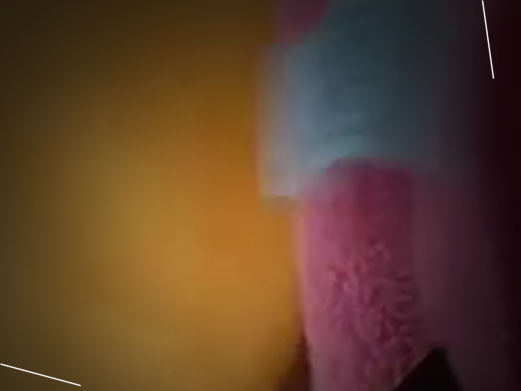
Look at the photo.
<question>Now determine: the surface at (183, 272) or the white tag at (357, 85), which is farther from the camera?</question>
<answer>The surface at (183, 272)</answer>
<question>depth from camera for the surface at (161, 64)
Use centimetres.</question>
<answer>Roughly 15.6 cm</answer>
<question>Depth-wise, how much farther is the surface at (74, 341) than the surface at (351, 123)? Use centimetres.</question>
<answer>Roughly 5.0 cm</answer>
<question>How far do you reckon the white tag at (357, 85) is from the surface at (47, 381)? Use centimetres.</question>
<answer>Roughly 8.4 cm</answer>
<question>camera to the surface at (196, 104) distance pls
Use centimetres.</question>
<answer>Roughly 15.5 cm</answer>
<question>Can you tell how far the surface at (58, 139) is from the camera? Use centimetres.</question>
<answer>Roughly 15.7 cm</answer>
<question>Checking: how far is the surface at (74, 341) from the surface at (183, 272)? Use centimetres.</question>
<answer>Roughly 2.2 cm</answer>
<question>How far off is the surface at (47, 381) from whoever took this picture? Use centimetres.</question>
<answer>Roughly 16.0 cm</answer>
